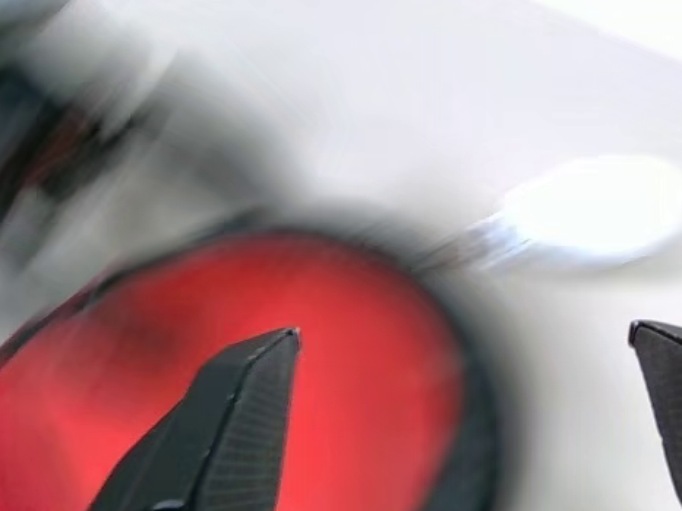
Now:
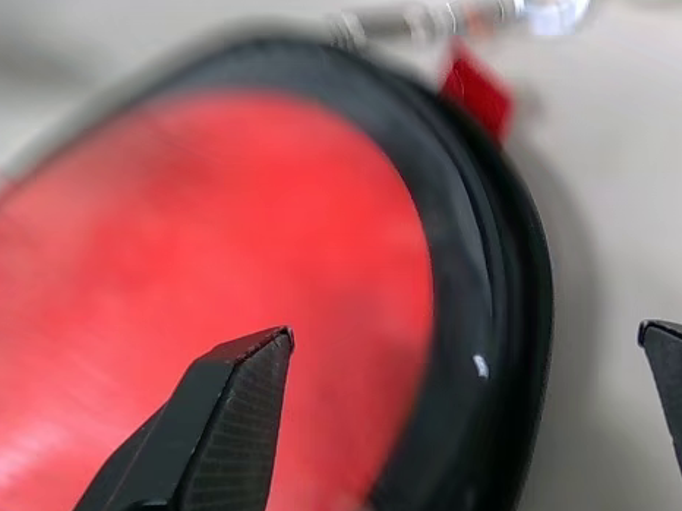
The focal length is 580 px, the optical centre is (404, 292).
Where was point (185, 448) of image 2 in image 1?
on the gripper
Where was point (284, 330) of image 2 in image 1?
on the gripper
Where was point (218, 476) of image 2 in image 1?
on the gripper
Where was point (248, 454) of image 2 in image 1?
on the gripper
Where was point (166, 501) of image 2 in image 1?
on the gripper
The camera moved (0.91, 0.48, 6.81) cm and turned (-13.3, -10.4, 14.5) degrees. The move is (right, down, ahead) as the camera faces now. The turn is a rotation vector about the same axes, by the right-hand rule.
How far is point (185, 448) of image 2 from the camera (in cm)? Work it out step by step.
Match in image 1: it moves with the camera, so can't triangulate
Depth by eye ≈ 6.4 cm
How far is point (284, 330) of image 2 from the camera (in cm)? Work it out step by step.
Match in image 1: it moves with the camera, so can't triangulate
Depth by eye ≈ 10.2 cm
